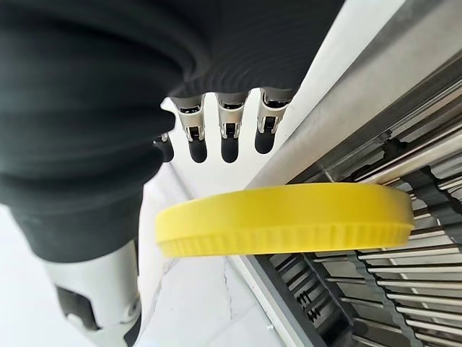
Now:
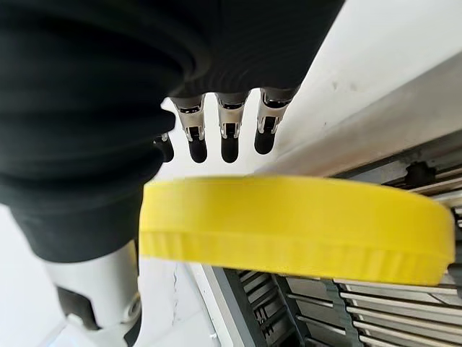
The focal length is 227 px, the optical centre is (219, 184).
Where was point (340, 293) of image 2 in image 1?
[367, 269]
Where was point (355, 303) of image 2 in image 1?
[382, 276]
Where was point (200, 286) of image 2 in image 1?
[248, 283]
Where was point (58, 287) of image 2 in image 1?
on the gripper
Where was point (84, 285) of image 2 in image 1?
on the gripper
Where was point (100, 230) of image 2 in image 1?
on the gripper
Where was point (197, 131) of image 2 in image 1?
on the gripper
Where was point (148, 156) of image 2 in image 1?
on the gripper
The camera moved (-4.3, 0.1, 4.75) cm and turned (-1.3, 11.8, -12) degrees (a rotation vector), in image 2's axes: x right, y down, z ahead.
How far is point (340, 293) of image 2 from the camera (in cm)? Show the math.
Same point in image 1: (367, 269)
Lens distortion: small
Without the rotation = (367, 269) rotated by (1.3, -11.8, 12) degrees = (289, 277)
Shift in x = 289 - 340 = -51 px
Pixels from centre = 289 - 219 = 70 px
Depth = (focal length * move right - pixels from centre * move ahead) / shift = (227 * (-4.3) - 70 * 4.75) / (-51) = (-976.1 - 332.5) / (-51) = -1308.6 / (-51) = 25.7 cm
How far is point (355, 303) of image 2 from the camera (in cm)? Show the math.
Same point in image 1: (382, 276)
Lens distortion: small
Without the rotation = (382, 276) rotated by (1.3, -11.8, 12) degrees = (300, 285)
Shift in x = 300 - 355 = -55 px
Pixels from centre = 300 - 219 = 81 px
Depth = (focal length * move right - pixels from centre * move ahead) / shift = (227 * (-4.3) - 81 * 4.75) / (-55) = (-976.1 - 384.75) / (-55) = -1360.85 / (-55) = 24.7 cm
